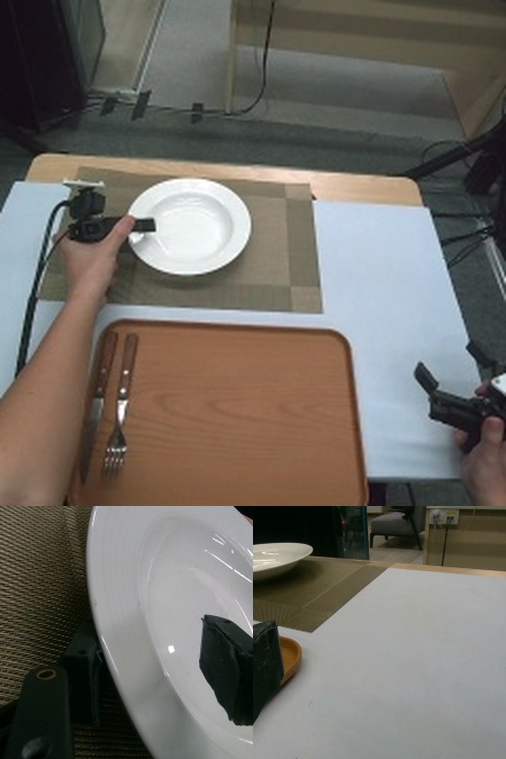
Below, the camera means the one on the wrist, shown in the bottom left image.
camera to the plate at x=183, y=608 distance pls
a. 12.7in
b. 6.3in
b. 6.3in
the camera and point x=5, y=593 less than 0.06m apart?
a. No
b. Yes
a. No
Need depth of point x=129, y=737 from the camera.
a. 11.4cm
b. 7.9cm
a. 11.4cm
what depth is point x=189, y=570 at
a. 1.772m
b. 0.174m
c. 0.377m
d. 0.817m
b. 0.174m
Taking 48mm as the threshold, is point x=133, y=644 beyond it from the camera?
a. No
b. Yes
b. Yes
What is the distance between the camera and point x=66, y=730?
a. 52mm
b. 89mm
a. 52mm
